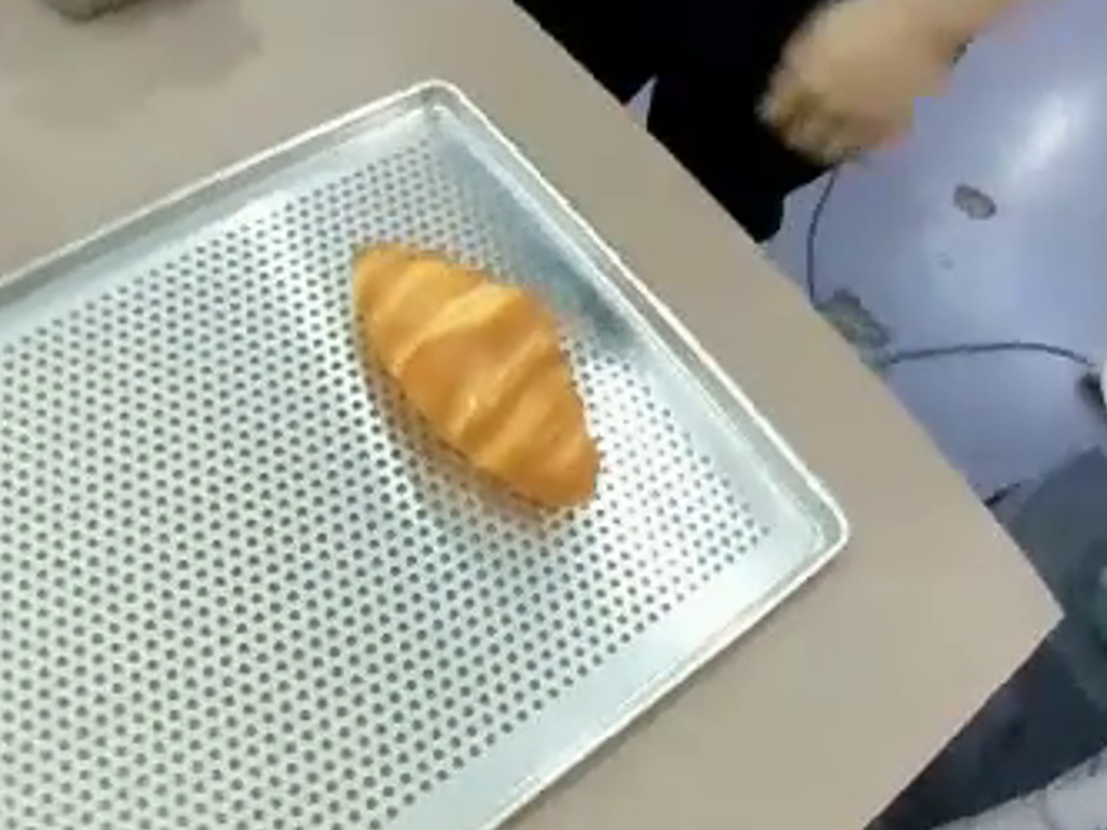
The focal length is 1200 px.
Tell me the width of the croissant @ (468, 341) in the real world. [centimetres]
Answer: 6.6 centimetres
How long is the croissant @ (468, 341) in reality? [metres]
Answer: 0.138 metres
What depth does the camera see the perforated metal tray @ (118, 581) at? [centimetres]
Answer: 46.0 centimetres
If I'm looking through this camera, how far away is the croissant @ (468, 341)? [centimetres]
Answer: 47.4 centimetres
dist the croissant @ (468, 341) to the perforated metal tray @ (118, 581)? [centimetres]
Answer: 16.7 centimetres
